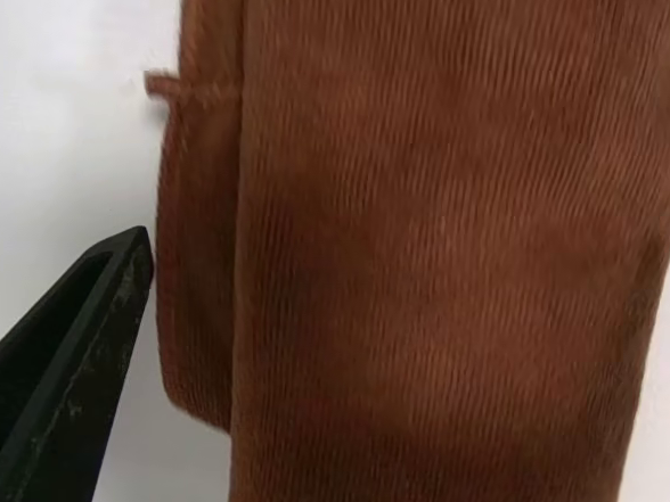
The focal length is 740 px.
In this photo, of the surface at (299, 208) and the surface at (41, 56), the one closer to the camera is the surface at (299, 208).
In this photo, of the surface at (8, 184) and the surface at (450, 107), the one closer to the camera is the surface at (450, 107).
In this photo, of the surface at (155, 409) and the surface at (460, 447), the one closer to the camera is the surface at (460, 447).
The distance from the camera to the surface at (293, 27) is 0.130 m.
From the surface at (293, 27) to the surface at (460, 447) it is 0.084 m.
